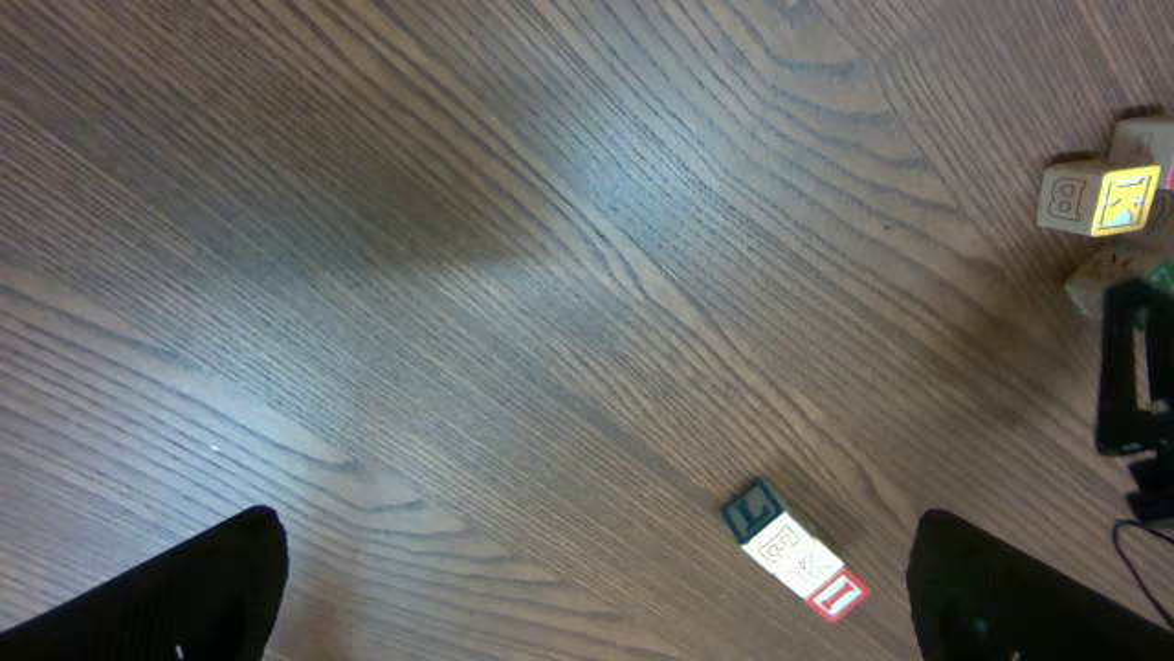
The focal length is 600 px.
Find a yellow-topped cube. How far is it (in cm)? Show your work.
Pixel: (1094, 193)
Edges: (1094, 236), (1101, 163)
Apparent size = sqrt((1101 - 1094)^2 + (236 - 163)^2) = 73 px
Actual size: about 3.3 cm
Depth = focal length * actual size / apparent size = 600 * 3.3 / 73 = 27.1 cm
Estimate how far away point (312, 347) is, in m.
0.257
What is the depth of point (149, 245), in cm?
23.0
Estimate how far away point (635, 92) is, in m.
0.243
